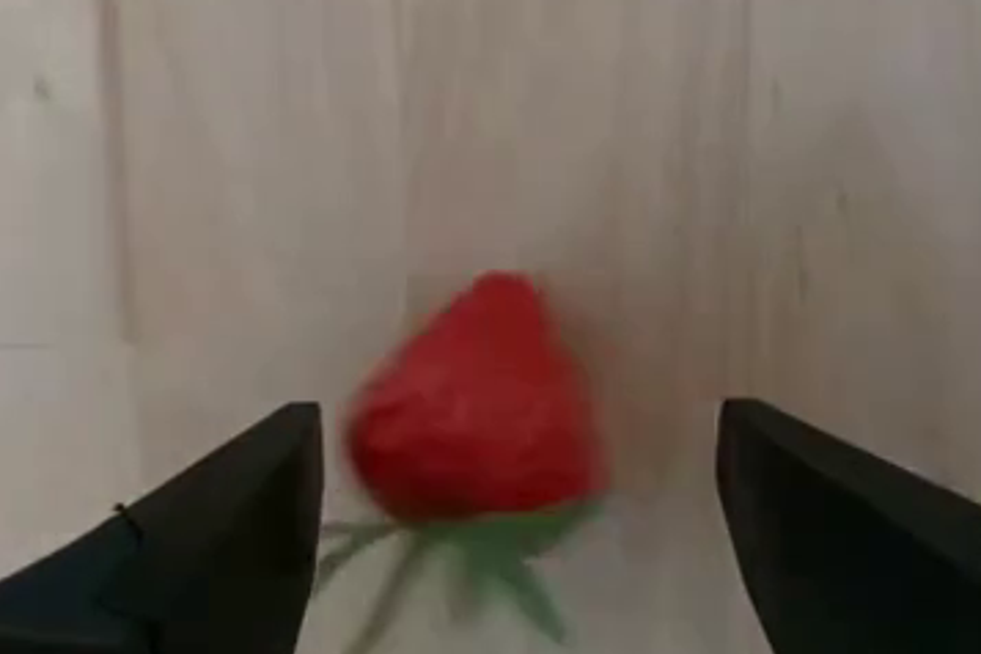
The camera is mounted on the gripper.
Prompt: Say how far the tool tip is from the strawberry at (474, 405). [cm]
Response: approximately 0.7 centimetres

